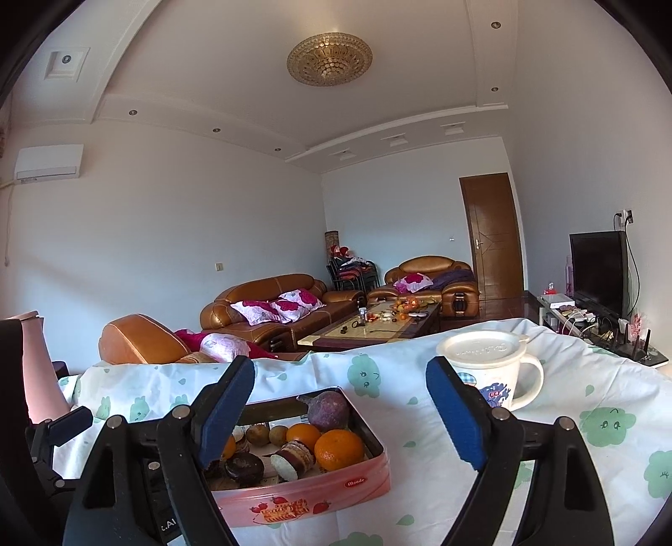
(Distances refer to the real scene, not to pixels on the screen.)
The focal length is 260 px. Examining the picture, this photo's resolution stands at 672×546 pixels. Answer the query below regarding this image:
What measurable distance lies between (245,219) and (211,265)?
856 millimetres

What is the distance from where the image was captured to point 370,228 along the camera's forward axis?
453.7 centimetres

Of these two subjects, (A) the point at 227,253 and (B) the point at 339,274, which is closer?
(A) the point at 227,253

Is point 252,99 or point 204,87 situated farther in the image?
point 252,99

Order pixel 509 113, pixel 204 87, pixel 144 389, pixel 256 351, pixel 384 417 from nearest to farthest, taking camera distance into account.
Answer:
1. pixel 384 417
2. pixel 144 389
3. pixel 256 351
4. pixel 204 87
5. pixel 509 113

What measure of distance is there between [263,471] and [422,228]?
172.10 inches

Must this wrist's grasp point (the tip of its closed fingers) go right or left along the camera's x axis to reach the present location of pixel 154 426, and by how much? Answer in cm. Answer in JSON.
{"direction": "left", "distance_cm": 6.4}

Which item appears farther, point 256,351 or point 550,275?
point 550,275

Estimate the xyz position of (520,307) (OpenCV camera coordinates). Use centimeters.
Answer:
(266.2, 26.5, 310.0)

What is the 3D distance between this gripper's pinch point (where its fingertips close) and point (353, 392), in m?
0.223

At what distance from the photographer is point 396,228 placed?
432.5 centimetres

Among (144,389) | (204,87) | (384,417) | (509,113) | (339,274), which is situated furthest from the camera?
(339,274)

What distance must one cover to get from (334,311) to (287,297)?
59.7 cm

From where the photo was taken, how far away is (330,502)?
0.501 feet

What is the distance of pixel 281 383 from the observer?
0.333 m

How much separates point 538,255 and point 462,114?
2.265 meters

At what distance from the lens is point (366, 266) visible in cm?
436.6

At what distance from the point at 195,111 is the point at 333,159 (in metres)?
2.655

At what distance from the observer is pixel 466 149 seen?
3.565 m

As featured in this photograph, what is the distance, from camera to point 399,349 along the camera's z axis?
0.362 meters

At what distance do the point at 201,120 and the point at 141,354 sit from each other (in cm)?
268.5

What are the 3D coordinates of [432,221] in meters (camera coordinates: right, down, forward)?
(1.573, -1.151, 4.045)

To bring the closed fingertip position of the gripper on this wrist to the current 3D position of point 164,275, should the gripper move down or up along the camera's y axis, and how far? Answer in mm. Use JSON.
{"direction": "up", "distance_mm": 176}

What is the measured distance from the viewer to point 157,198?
6.866 feet

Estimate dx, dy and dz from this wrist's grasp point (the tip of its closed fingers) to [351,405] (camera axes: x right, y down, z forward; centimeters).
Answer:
(1.2, 8.7, 12.7)

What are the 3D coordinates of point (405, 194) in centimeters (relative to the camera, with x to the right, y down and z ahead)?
(115.2, -165.9, 418.2)

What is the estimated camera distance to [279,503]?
0.463 feet
